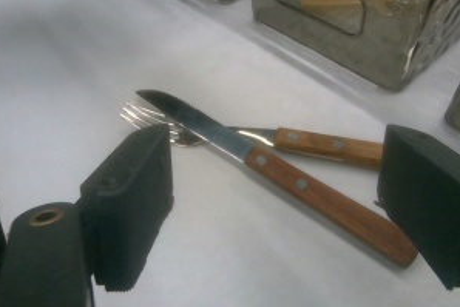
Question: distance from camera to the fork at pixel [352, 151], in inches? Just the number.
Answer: 7.5

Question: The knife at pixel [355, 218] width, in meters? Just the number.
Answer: 0.014

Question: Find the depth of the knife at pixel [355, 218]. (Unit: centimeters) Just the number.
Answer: 16.6

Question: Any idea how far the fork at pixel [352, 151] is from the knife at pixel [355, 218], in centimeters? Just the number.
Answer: 4.0

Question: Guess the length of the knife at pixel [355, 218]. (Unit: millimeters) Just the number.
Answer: 186

